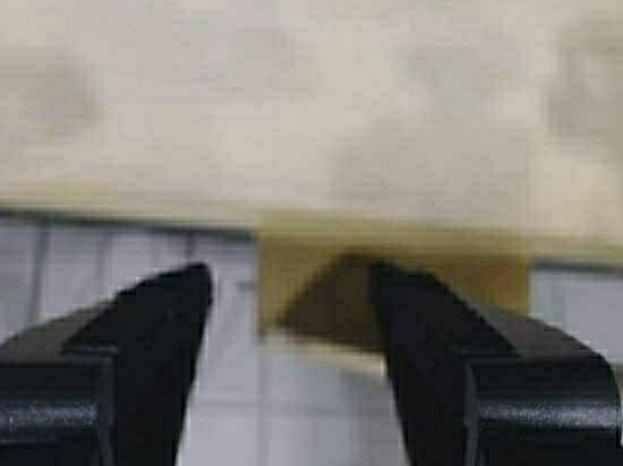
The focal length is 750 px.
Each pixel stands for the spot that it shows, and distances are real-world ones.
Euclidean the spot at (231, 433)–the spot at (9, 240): 47.2 centimetres
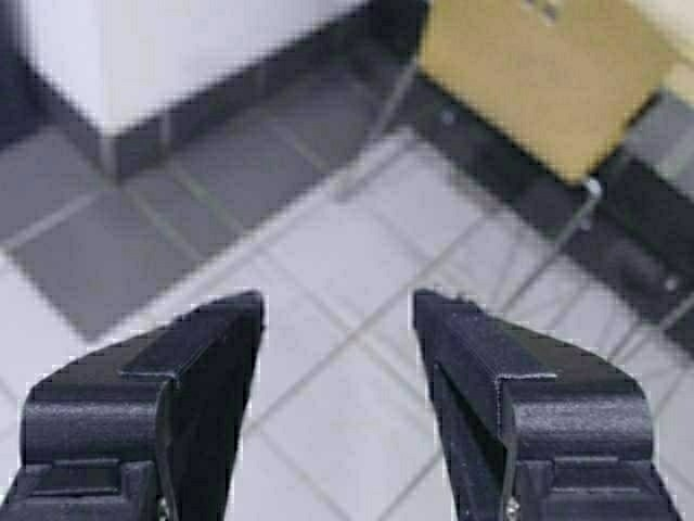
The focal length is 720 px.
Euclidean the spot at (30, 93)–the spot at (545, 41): 99.4 centimetres
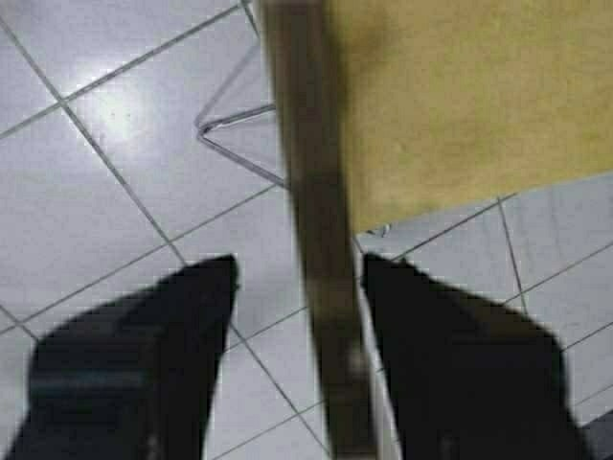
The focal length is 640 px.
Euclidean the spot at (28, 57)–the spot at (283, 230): 42.0 centimetres
